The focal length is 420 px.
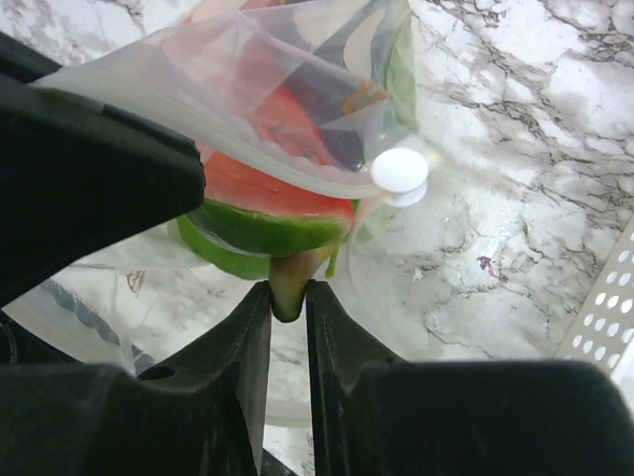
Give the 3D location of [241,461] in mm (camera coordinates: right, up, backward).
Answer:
(-13, -40, -74)

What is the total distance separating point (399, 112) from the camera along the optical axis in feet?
0.988

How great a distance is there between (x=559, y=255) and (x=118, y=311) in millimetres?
334

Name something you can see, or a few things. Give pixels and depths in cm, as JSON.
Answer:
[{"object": "watermelon slice", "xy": [276, 204], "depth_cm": 12.8}]

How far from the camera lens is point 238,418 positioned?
0.231 ft

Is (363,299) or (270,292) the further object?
(363,299)

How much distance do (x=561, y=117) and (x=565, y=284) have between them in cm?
11.3

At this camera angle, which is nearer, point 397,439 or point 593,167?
point 397,439

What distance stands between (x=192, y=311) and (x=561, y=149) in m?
0.293

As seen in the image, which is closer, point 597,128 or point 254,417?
point 254,417

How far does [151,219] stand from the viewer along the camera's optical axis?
0.086m

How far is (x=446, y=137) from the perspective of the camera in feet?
0.981

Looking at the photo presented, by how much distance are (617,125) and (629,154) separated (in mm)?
21

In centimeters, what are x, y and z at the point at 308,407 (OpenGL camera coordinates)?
(-0.7, -12.6, -31.4)

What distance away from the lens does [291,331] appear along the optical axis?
31.6 cm

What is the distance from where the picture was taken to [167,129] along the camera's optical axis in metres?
0.080

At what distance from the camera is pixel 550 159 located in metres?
0.287

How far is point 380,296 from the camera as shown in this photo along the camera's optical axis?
0.306 metres
